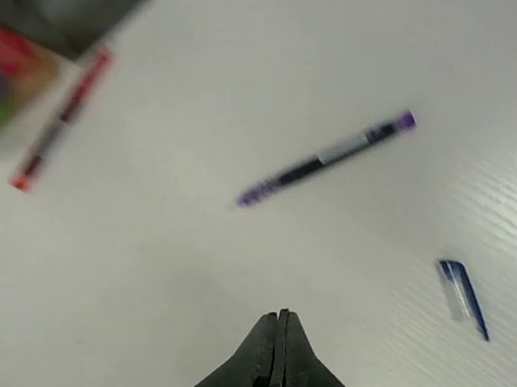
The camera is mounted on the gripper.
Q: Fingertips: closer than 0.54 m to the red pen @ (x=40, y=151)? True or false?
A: true
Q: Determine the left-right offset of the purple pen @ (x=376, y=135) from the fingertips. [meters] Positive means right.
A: 0.051
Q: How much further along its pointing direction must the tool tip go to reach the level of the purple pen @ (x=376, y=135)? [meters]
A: 0.154
